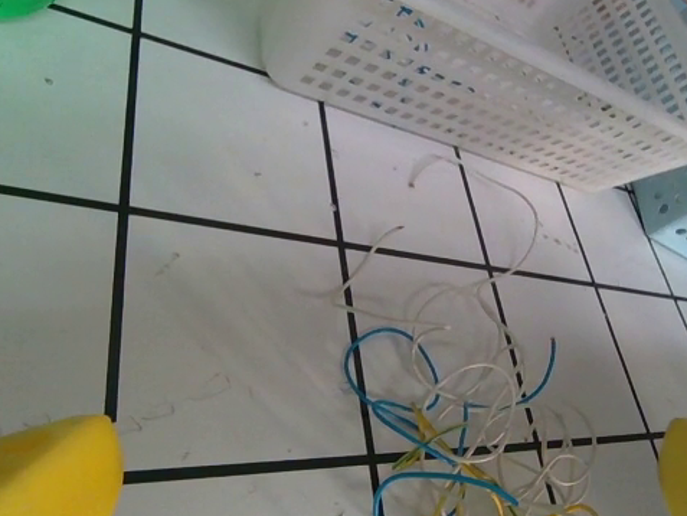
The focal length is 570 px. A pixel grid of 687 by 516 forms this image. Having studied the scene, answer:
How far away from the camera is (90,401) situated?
0.631 feet

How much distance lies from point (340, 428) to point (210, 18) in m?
0.222

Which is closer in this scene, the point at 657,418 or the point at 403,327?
the point at 403,327

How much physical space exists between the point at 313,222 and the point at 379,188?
2.12 inches

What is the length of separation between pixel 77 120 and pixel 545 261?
0.900 ft

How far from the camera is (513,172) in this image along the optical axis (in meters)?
0.389

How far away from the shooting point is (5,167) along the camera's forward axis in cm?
21.4

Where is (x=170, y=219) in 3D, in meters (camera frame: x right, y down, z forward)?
(-0.071, -0.016, 0.238)

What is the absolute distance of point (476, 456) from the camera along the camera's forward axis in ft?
0.856

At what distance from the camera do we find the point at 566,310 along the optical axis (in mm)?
347

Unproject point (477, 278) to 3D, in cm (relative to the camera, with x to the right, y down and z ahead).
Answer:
(7.6, 1.2, 31.9)

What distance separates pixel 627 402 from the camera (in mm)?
336

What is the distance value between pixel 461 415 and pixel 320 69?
0.181 meters

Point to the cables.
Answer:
[477, 443]

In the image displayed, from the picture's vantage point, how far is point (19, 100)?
8.99 inches

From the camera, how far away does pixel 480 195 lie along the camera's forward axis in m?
0.356

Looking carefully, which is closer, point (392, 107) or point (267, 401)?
point (267, 401)
